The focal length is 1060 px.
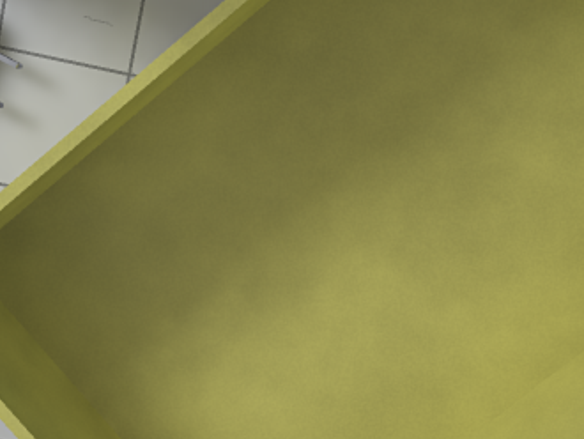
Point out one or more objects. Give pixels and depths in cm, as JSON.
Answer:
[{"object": "bin", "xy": [395, 243], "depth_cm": 32.1}]

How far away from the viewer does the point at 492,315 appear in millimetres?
325

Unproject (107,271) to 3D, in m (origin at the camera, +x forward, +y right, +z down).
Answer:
(0.318, -0.056, 0.016)

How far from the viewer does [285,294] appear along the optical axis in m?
0.321

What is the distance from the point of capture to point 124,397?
32.2 cm

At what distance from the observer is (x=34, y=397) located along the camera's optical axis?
11.19 inches

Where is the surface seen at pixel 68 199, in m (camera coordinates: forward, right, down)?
(0.315, -0.067, -0.006)

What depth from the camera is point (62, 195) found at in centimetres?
31.5

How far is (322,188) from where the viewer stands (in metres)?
0.318

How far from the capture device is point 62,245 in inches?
12.46

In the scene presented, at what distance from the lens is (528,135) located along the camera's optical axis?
319 millimetres
